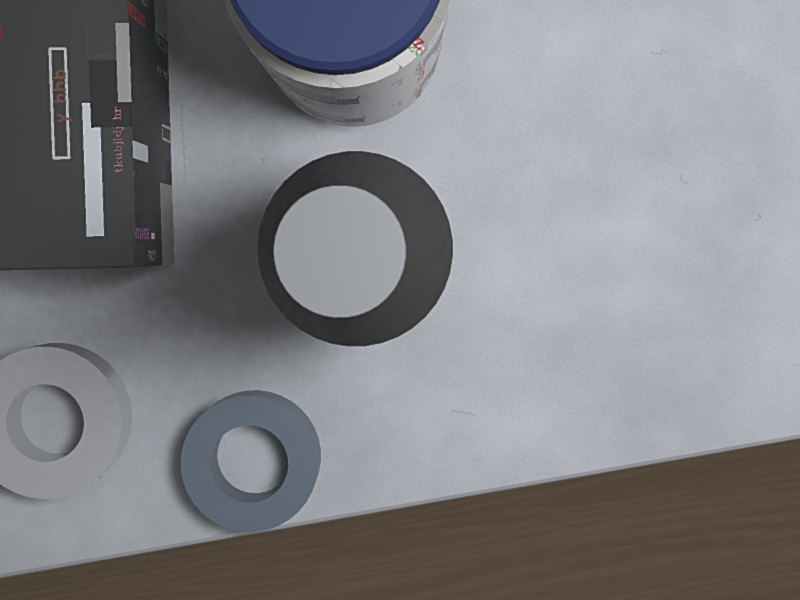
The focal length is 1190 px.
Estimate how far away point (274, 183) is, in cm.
50.0
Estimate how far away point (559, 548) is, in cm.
131.9
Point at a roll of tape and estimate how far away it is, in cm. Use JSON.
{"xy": [95, 405], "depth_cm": 48.5}
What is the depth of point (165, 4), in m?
0.493
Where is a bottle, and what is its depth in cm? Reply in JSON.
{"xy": [355, 248], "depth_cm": 27.0}
